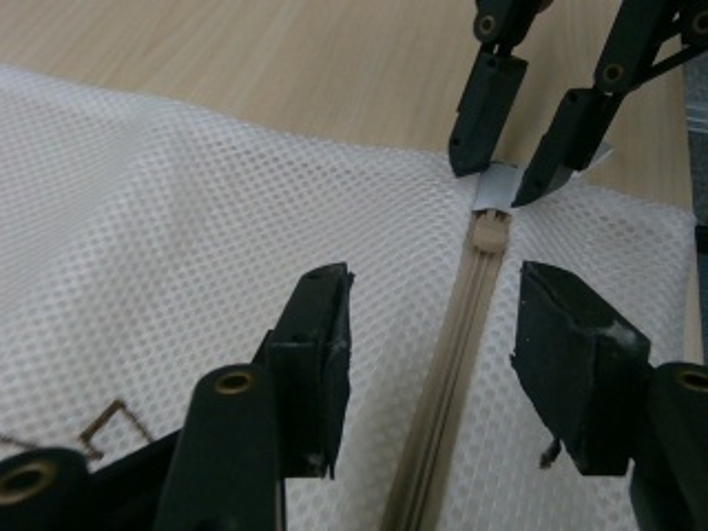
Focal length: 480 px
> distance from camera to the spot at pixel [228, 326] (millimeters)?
169 millimeters
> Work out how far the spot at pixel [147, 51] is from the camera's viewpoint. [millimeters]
255 millimeters
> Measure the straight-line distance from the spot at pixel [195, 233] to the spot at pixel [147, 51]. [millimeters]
124 millimeters
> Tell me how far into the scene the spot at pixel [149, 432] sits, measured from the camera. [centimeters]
15 centimeters
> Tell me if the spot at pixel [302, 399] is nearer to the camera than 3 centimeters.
no
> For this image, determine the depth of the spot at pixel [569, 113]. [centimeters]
14 centimeters
